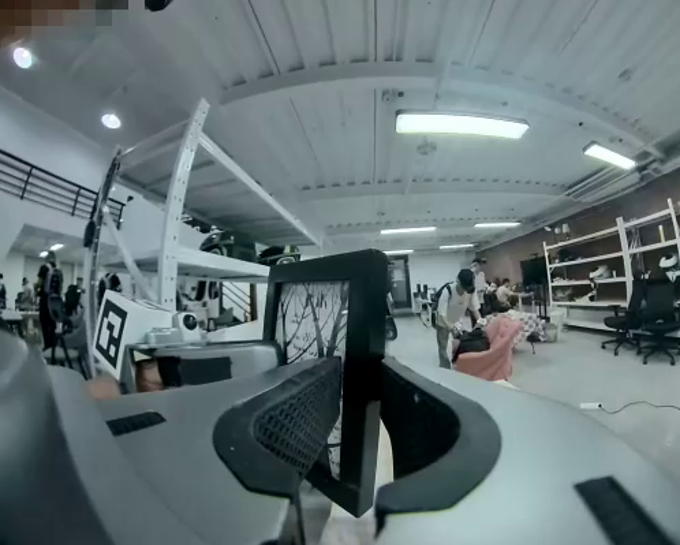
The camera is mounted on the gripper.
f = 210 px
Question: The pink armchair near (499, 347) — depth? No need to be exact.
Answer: around 1.6 metres

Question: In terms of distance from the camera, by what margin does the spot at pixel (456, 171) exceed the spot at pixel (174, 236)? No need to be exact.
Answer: around 2.0 metres

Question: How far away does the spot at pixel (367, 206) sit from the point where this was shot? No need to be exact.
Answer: around 4.0 metres

